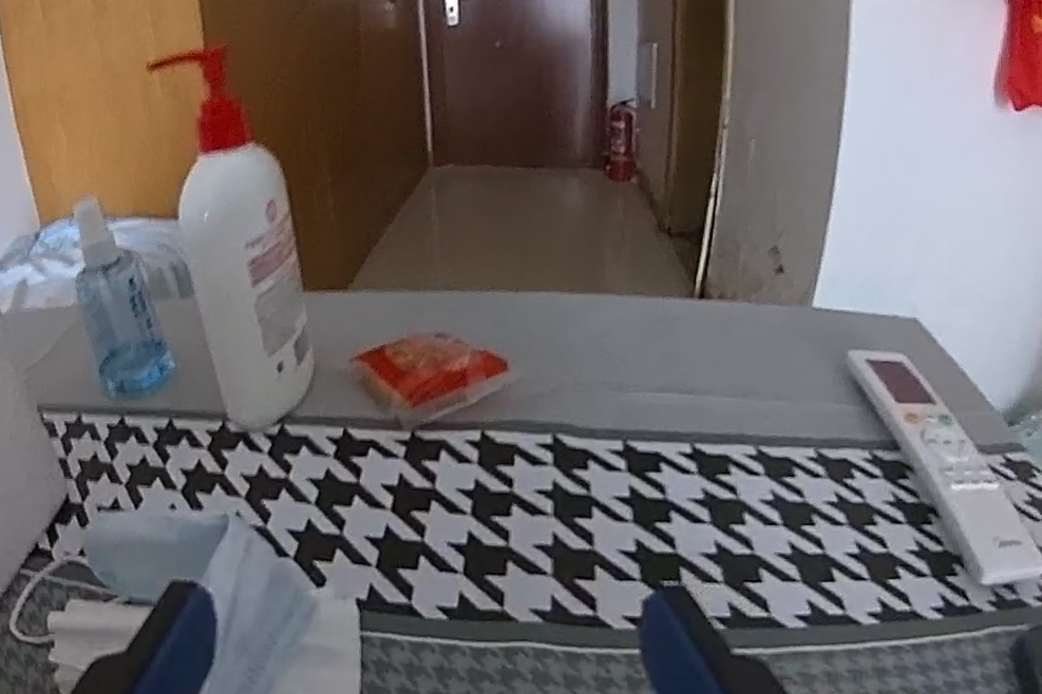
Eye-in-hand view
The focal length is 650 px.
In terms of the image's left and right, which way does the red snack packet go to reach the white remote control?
right

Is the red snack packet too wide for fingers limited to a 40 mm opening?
yes

